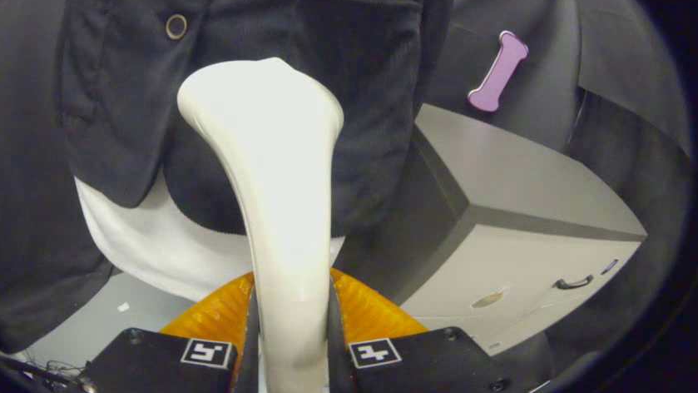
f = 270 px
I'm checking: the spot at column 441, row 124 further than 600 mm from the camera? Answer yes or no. No
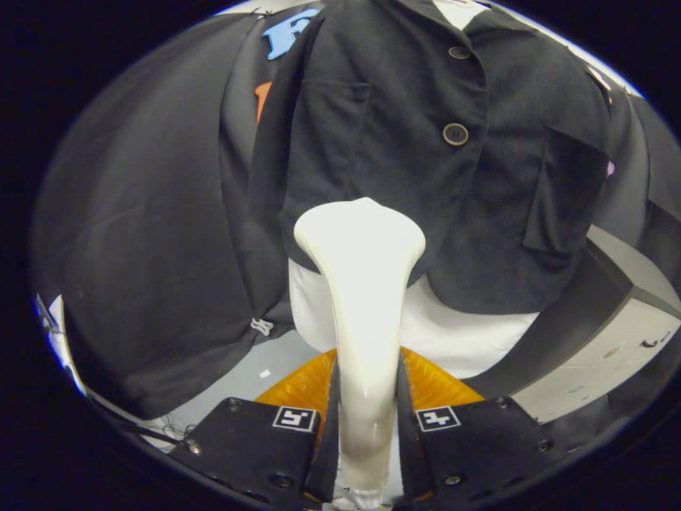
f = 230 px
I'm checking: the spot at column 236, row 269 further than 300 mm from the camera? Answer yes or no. Yes
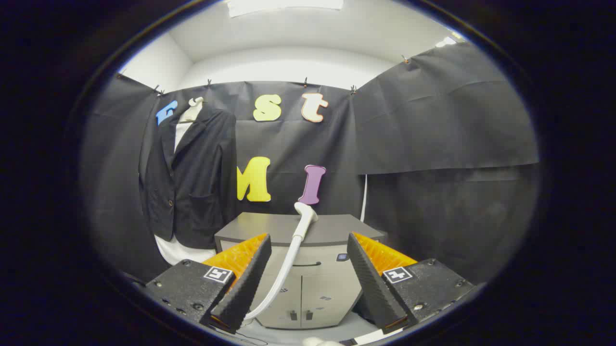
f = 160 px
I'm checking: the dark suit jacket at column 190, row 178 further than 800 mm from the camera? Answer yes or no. No
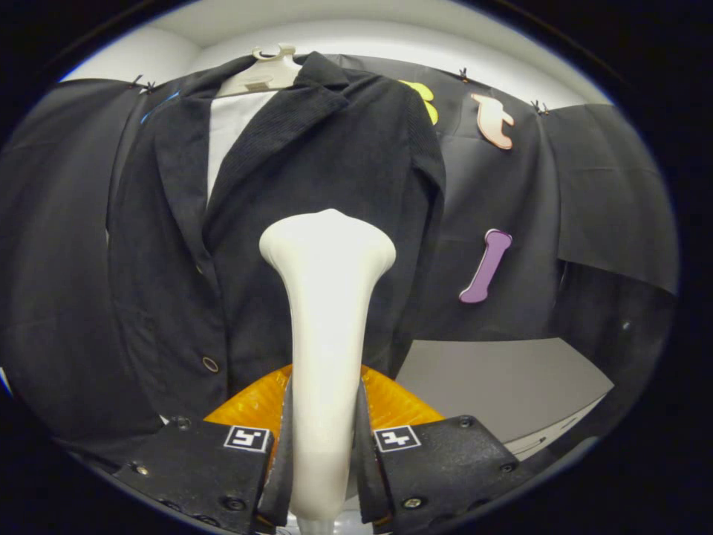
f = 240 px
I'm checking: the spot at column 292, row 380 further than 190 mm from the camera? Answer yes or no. No
